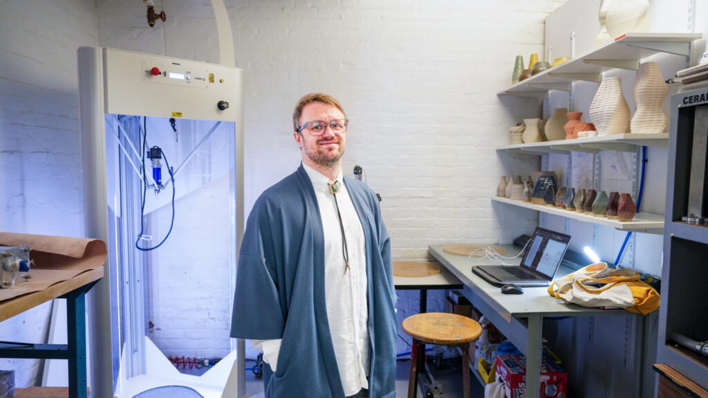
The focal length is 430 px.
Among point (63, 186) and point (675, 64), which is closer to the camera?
point (675, 64)

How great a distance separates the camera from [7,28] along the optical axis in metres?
2.05

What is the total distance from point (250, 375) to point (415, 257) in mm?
1403

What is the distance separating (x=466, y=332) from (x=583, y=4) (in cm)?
201

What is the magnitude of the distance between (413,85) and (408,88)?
38 millimetres

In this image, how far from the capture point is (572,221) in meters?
2.60

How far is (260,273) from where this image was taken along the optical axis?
131 cm

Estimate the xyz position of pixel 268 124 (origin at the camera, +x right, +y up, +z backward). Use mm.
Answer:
(-598, 523, -2980)

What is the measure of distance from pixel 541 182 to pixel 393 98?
1143 mm

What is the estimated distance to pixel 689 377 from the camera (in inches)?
41.6

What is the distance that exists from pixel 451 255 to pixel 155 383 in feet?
6.34

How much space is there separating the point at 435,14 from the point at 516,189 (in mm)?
1338

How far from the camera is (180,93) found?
6.79 feet

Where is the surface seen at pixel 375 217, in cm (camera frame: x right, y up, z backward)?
(8, -7, -160)

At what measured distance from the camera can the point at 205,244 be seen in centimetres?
263

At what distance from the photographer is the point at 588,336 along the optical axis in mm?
2330

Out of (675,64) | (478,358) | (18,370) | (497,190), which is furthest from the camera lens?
(497,190)

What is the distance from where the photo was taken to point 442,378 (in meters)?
2.80

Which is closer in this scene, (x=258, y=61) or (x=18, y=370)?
(x=18, y=370)

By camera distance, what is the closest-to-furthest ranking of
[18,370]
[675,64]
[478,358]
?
[675,64] < [18,370] < [478,358]

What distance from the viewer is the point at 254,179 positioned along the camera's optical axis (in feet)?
9.82

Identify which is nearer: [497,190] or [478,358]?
[478,358]

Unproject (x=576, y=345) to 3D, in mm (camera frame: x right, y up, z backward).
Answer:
(1283, -839, -2449)
